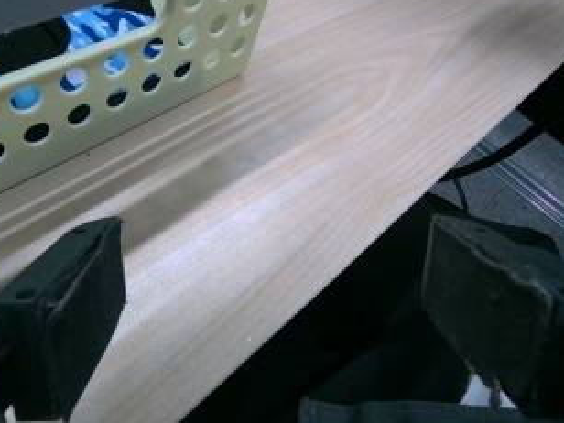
Q1. Which is the more distant of the spot at pixel (x=345, y=178) and the spot at pixel (x=405, y=123)?
A1. The spot at pixel (x=405, y=123)

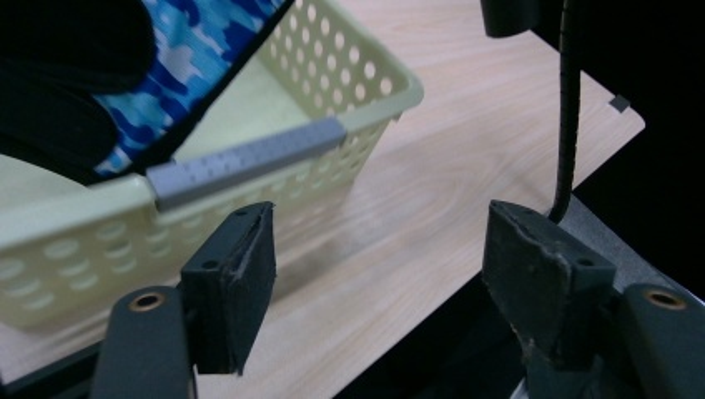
Q2. Which is the more distant of the spot at pixel (x=172, y=172) and the spot at pixel (x=473, y=218)?
A2. The spot at pixel (x=473, y=218)

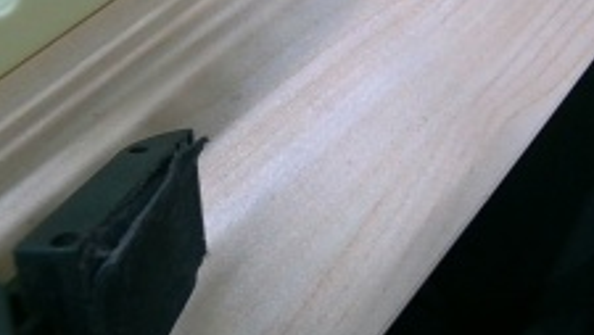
Q3. Which is the more distant of the spot at pixel (x=204, y=323) and the spot at pixel (x=11, y=77)?
A3. The spot at pixel (x=11, y=77)

